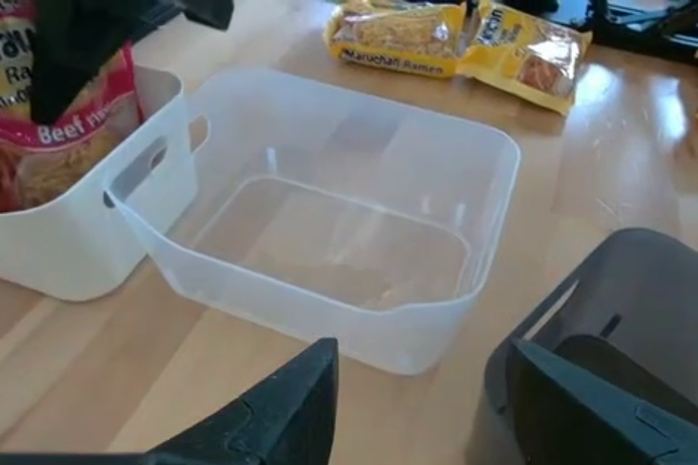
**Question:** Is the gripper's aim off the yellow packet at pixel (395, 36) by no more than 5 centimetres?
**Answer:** no

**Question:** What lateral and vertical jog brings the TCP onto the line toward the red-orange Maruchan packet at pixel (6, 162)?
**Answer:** left by 20.8 centimetres, up by 2.4 centimetres

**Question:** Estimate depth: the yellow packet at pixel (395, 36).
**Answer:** 45.5 centimetres

